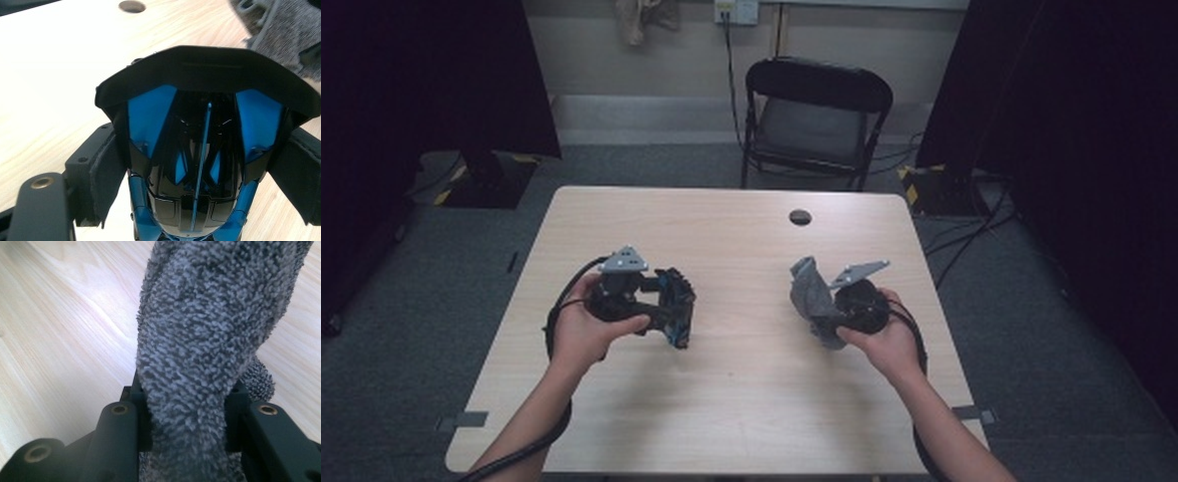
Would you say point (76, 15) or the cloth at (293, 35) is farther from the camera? point (76, 15)
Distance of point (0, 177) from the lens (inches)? approximately 8.0 inches
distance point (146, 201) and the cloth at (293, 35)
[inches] approximately 9.5 inches
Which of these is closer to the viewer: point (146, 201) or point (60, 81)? point (146, 201)
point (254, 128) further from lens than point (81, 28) no
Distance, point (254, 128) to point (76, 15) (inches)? approximately 15.4 inches
